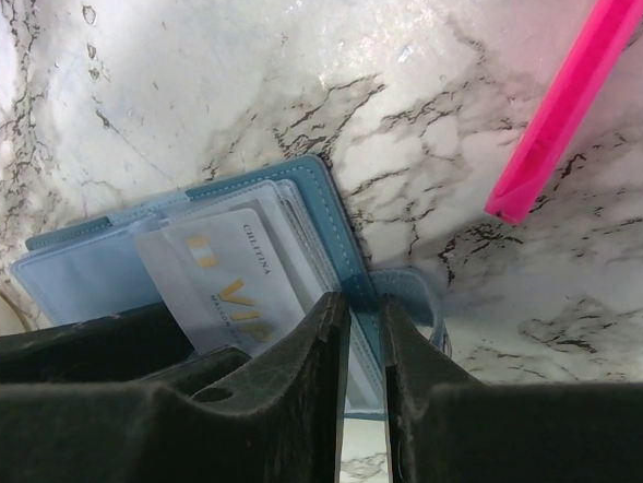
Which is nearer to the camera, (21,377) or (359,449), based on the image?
(21,377)

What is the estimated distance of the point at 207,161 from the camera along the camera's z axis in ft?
0.53

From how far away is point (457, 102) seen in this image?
110mm

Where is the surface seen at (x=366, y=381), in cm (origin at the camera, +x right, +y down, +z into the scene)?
(1.6, 4.9, 16.6)

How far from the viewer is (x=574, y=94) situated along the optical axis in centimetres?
7.5

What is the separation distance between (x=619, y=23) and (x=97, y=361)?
0.19m

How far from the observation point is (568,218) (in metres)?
0.11

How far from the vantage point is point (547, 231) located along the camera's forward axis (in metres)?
0.11

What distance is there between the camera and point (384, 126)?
0.12 metres

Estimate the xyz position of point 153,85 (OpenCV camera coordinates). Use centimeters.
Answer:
(-5.3, -5.0, 15.8)

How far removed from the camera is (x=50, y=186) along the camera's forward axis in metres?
0.22

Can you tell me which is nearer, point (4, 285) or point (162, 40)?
point (162, 40)

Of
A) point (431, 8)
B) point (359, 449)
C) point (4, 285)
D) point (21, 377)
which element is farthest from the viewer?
point (4, 285)

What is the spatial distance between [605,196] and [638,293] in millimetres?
28

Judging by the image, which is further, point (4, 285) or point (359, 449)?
point (4, 285)

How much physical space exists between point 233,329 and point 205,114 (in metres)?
0.08

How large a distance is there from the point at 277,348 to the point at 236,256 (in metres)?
0.07

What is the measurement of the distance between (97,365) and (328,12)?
14.5 centimetres

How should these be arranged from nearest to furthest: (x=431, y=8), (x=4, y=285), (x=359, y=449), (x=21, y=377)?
(x=431, y=8)
(x=21, y=377)
(x=359, y=449)
(x=4, y=285)

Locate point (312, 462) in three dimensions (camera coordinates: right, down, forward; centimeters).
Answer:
(-0.1, 3.7, 8.0)

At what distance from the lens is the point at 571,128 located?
0.08m

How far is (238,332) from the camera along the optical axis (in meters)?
0.18

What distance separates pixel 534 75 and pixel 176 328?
0.16m
